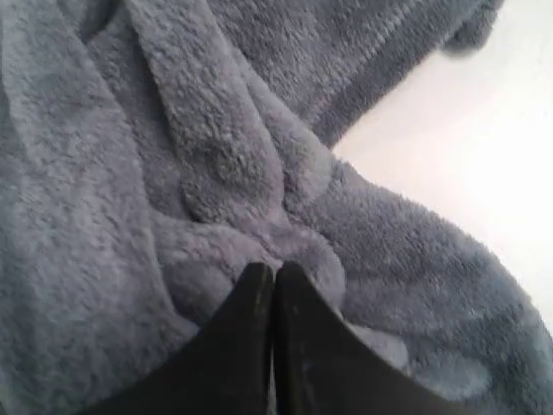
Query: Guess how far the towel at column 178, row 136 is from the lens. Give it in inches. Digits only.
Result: 6.9
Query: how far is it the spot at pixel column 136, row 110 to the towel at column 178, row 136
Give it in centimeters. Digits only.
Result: 1.7
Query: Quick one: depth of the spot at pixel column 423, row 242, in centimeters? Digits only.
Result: 20.1
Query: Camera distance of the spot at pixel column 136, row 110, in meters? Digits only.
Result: 0.176
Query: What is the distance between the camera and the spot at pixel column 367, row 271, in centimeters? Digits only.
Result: 20.4
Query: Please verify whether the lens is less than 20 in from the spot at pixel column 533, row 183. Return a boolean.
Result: True
